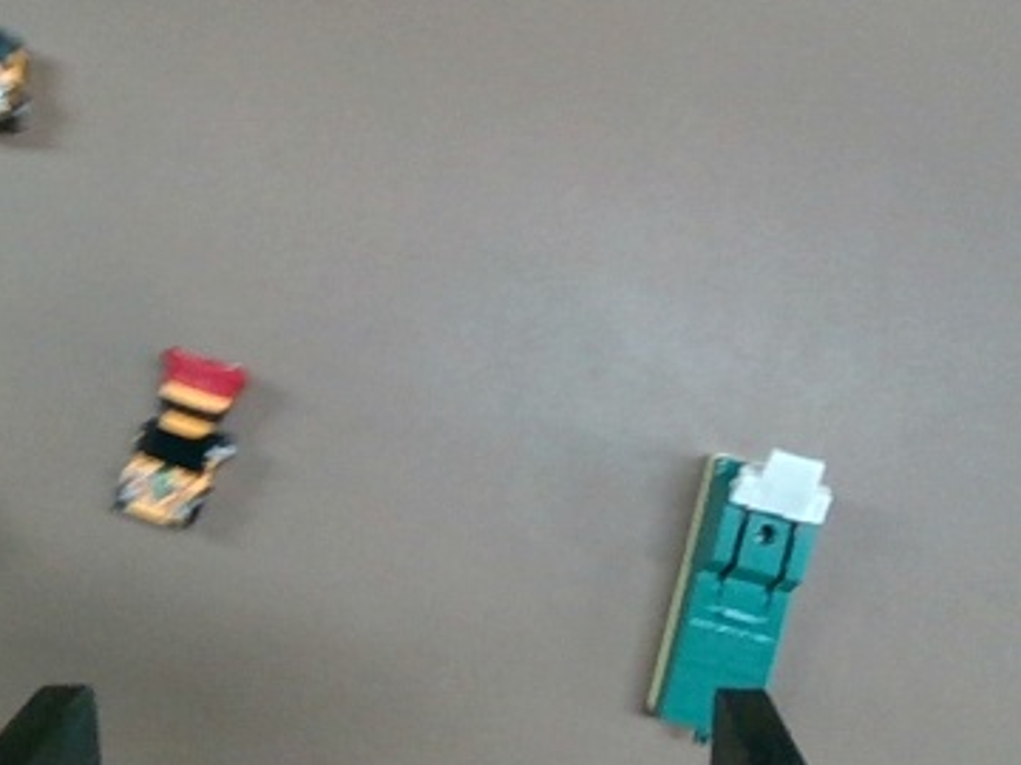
<question>If the red-capped button at pixel [182, 443] is nudged a bit to the right in the camera view, does the horizontal gap between it and the load switch shrink?
(a) no (b) yes</question>
<answer>b</answer>
<question>Dragging a cursor across the photo from the left edge to the right edge, which would it pass first, the load switch or the red-capped button at pixel [182, 443]?
(a) the red-capped button (b) the load switch</question>
<answer>a</answer>
<question>Reading the image from its top edge downward, does the red-capped button at pixel [182, 443] come after the load switch?
(a) yes (b) no</question>
<answer>b</answer>
<question>Turn the image a quarter turn counterclockwise. Which of the red-capped button at pixel [182, 443] or the load switch would then be further left?
(a) the red-capped button (b) the load switch</question>
<answer>a</answer>
